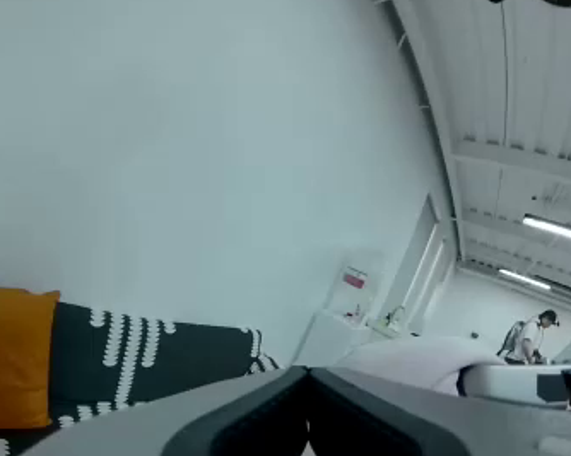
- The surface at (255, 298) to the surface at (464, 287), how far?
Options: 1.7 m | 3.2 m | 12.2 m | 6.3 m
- 6.3 m
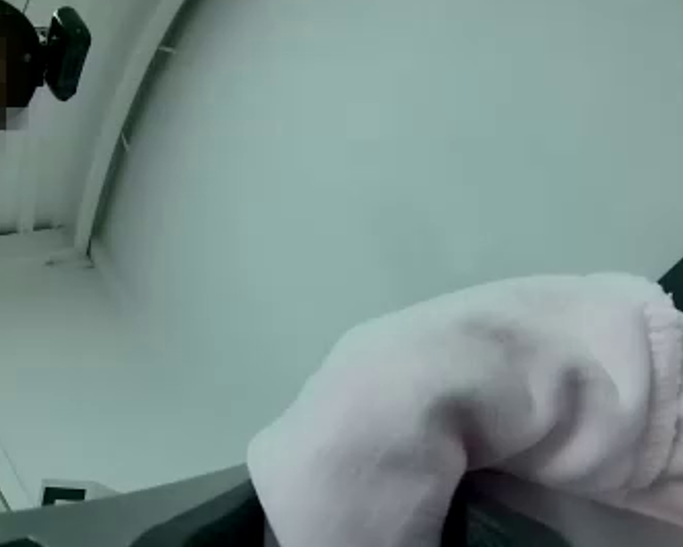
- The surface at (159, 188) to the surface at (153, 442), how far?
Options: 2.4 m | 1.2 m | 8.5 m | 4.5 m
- 1.2 m
